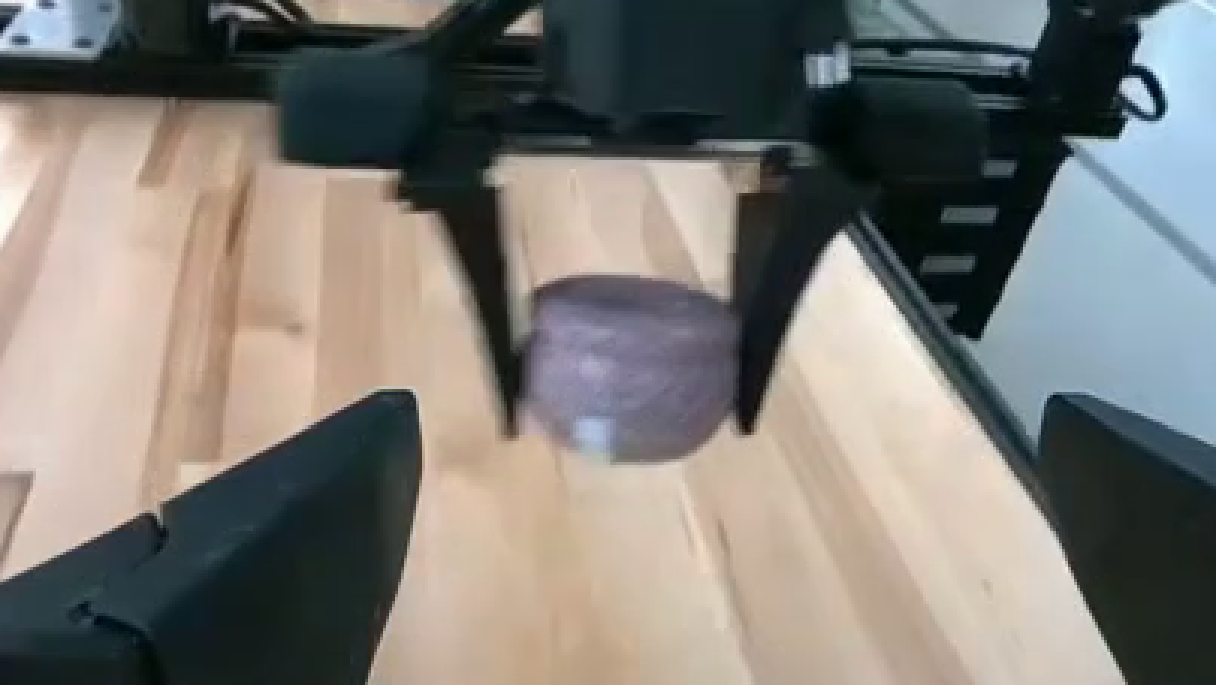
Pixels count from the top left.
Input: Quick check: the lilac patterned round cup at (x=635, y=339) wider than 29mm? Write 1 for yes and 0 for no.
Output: 1
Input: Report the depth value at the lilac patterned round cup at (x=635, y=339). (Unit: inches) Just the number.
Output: 10.0
